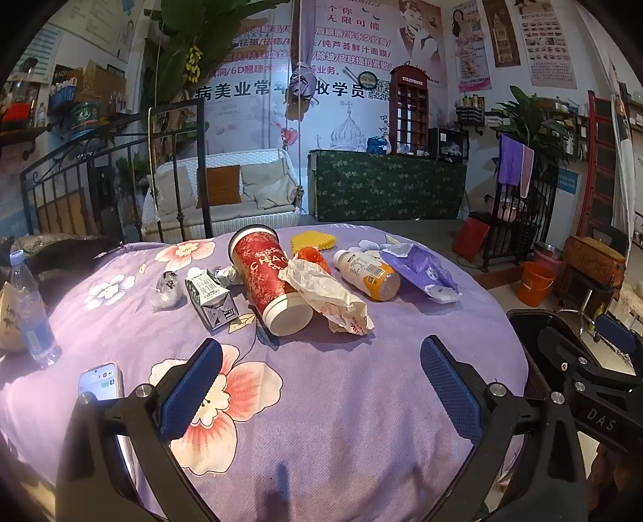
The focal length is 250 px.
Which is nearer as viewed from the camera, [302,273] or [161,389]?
[161,389]

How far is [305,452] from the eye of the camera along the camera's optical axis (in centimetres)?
16.3

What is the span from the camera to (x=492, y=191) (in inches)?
88.29

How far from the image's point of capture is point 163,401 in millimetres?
60

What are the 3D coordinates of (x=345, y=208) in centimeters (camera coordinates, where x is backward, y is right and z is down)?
(-249.5, 23.5, -64.3)

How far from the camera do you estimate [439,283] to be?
15.27 inches

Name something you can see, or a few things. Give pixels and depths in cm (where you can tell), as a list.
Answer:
- phone (101, 382)
- red paper cup (267, 277): 31.8 cm
- purple pouch (420, 269)
- small crushed milk carton (211, 299): 30.3 cm
- crumpled paper bag (328, 295): 27.4 cm
- clear water bottle (32, 309)

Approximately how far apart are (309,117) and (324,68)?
677 millimetres

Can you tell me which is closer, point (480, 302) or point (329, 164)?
point (480, 302)

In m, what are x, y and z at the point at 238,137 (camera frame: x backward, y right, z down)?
(-2.307, -0.919, -1.456)

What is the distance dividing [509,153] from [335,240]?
4.909ft

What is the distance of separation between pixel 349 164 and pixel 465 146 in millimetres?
1665

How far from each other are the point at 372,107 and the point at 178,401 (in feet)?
10.432

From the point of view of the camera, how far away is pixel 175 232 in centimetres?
136.8

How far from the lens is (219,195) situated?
1784mm

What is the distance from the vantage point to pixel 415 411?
0.198 meters

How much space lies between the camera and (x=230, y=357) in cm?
26.6

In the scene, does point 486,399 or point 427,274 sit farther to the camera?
point 427,274
